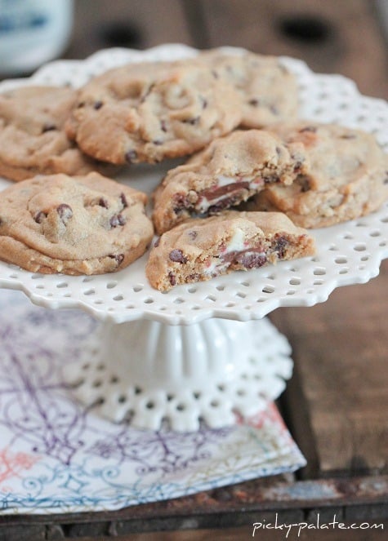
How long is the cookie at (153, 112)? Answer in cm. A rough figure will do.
9 cm
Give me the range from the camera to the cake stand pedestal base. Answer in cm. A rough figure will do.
68 cm
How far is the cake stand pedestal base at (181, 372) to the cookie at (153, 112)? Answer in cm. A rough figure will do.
15 cm
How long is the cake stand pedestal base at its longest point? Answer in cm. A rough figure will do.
12 cm
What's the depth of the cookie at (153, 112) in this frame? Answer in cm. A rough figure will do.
62 cm
